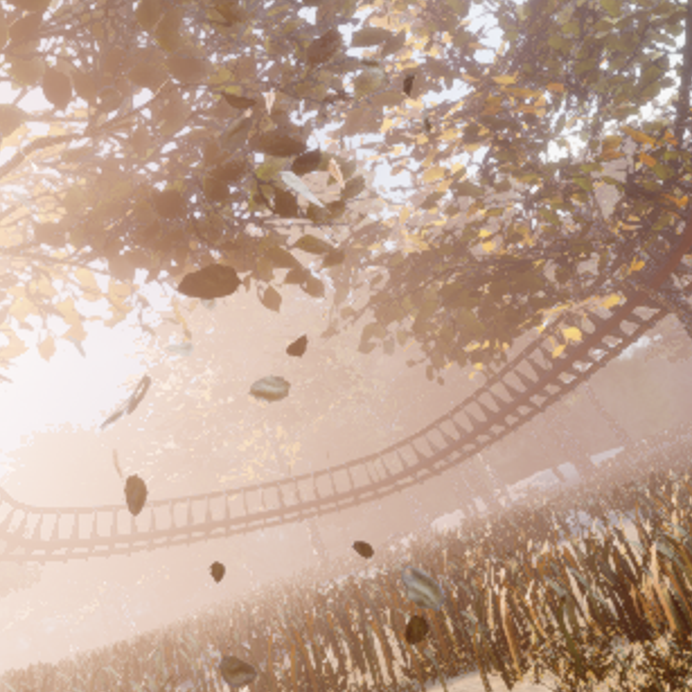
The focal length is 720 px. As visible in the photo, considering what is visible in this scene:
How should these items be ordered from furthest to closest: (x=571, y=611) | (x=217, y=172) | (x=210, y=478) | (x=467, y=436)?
(x=210, y=478), (x=467, y=436), (x=571, y=611), (x=217, y=172)

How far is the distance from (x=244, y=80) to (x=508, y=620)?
336 inches

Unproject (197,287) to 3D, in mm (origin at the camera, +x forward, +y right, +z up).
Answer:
(3565, -771, 297)

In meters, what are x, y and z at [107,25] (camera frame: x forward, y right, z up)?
(6.13, -2.14, 2.83)

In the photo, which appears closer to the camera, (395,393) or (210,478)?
(210,478)

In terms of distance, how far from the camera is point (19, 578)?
3586 centimetres

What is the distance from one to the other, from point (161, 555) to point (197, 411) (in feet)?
117

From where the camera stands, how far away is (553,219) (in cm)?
1853

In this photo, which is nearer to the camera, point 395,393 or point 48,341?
point 48,341

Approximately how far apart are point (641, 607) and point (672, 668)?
295 cm

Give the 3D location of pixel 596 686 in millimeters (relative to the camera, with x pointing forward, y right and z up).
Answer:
(8699, 2743, -3861)

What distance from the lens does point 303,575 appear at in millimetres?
48865

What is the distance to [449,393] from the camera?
66.8 metres

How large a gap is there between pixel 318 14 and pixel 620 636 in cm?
948

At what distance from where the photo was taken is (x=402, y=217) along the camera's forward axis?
23.8m

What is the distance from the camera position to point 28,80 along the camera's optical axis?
592cm

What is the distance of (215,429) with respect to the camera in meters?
51.8

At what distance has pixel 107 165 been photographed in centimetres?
731

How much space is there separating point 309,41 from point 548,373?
2237 cm

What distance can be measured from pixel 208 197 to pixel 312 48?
73.8 inches

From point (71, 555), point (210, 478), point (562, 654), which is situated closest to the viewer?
point (562, 654)

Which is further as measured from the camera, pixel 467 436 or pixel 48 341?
pixel 467 436

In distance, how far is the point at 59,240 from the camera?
25.7ft
